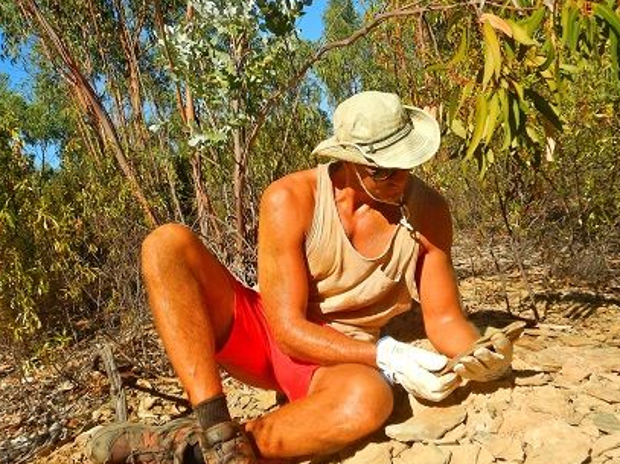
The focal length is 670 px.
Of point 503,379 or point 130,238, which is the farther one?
point 130,238

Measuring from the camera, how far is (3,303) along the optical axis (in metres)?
3.30

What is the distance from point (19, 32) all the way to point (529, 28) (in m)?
9.87

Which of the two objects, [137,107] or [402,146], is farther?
[137,107]

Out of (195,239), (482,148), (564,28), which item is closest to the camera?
(564,28)

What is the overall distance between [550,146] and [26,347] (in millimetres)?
2780

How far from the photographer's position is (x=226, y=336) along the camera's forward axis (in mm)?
2134

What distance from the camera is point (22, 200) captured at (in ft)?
11.9

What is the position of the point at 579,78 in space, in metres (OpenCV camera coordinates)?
(1.24, -0.72, 3.17)

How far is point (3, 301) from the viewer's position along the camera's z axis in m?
3.29

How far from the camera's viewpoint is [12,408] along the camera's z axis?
3.06 meters

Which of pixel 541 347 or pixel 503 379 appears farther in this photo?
pixel 541 347

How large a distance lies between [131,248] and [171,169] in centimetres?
69

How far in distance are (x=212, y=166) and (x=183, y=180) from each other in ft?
8.79

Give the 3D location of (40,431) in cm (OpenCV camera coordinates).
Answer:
(-107, 79, 263)

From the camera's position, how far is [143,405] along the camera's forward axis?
2650mm

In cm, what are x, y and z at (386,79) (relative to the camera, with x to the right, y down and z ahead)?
(51, -104, 456)

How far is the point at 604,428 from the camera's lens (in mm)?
1739

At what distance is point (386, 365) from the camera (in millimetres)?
1941

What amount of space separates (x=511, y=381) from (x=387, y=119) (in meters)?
0.81

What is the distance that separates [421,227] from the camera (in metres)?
2.12

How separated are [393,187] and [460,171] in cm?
186

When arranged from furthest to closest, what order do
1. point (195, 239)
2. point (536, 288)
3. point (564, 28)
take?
point (536, 288)
point (195, 239)
point (564, 28)
